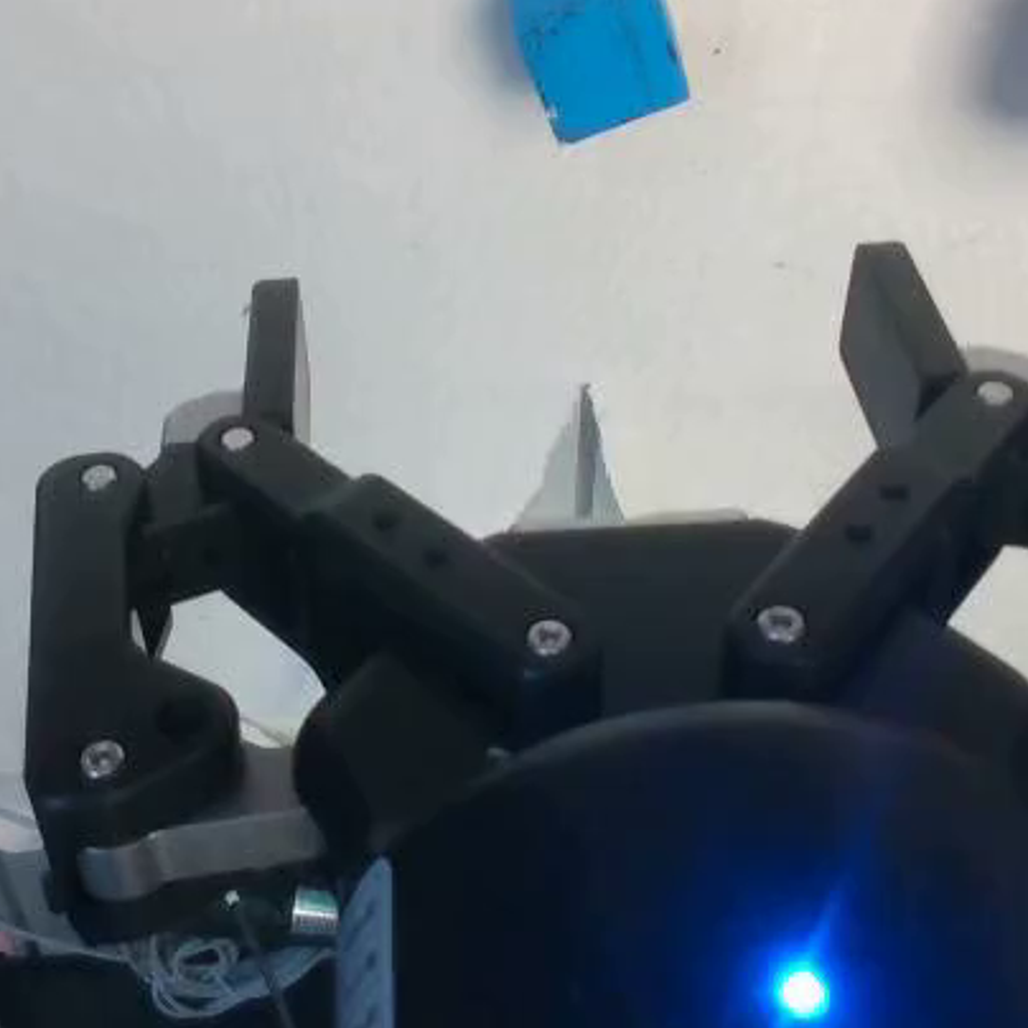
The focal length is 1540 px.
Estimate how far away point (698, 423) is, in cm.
71.9
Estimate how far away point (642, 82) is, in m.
0.53
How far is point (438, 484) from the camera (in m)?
0.75
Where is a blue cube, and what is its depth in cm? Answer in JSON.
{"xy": [589, 1], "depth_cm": 51.5}
